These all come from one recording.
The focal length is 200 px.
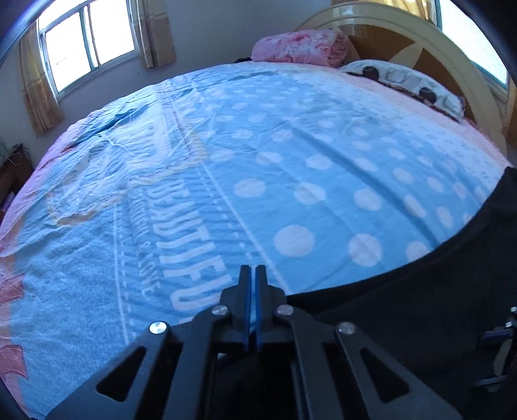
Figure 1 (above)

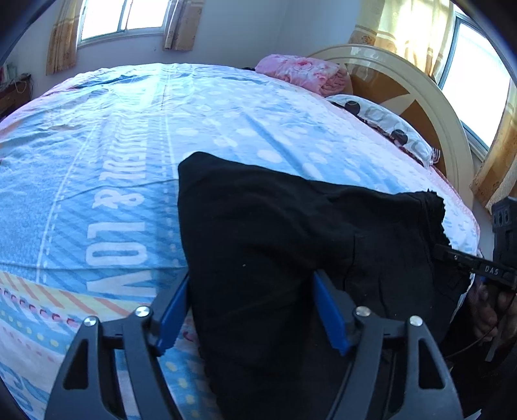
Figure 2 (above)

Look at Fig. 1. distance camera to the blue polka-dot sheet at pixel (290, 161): 218 millimeters
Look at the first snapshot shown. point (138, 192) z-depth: 206 millimeters
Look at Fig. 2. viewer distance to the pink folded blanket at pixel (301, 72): 925 millimeters
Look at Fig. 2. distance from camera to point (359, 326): 63 millimeters
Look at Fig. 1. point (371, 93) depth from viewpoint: 438 millimeters
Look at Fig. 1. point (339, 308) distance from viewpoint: 107 millimeters
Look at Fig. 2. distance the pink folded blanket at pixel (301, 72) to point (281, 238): 1250 millimeters
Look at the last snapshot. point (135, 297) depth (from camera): 99 millimeters
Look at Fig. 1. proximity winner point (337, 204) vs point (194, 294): Point (194, 294)
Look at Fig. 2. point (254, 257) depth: 103 millimeters
